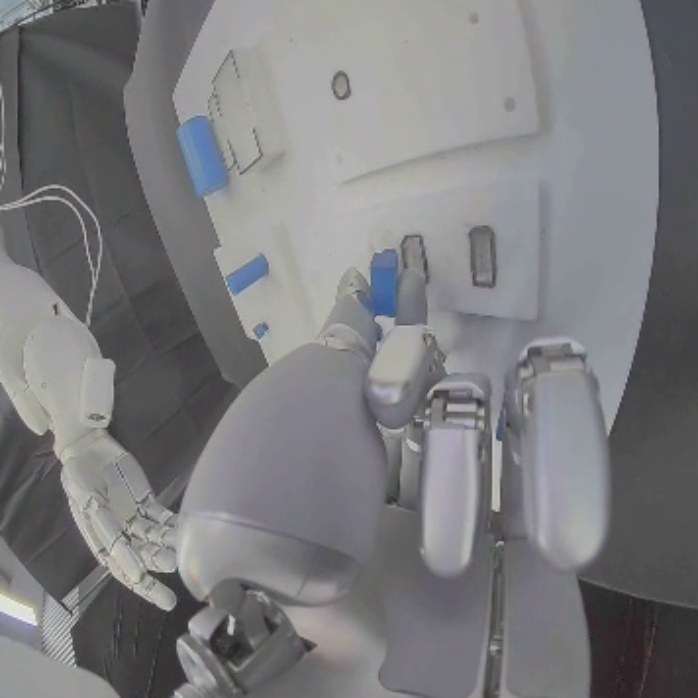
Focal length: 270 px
I'd like to know the distance between the spot at <257, 128> and the spot at <526, 91>. (Unit: millimetres)
Answer:
156
Which sits closer to the camera, the spot at <446, 210> or the spot at <498, 359>, in this frame?
Answer:
spot at <446, 210>
i need the depth for the spot at <324, 93>
(Unit: millimetres)
Answer:
121
Give the depth of the spot at <359, 163> relative to the camera. (Unit: millimetres)
Answer:
129
What's the depth to the spot at <191, 114>? (Unit: millimetres)
Answer:
219
